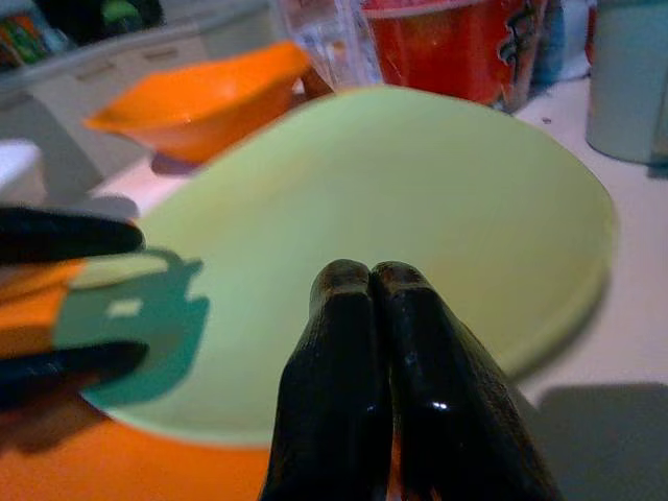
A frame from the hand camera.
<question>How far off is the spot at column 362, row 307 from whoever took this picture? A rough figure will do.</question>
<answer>Roughly 0.07 m.</answer>
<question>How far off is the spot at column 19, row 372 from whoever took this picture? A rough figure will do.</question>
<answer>Roughly 0.13 m.</answer>
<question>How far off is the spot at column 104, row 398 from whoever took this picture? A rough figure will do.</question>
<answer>Roughly 0.14 m.</answer>
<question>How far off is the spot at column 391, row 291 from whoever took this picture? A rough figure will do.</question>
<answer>Roughly 0.08 m.</answer>
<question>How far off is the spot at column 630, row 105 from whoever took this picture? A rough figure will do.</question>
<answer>Roughly 0.21 m.</answer>
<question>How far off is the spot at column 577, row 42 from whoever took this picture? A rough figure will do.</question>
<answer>Roughly 0.32 m.</answer>
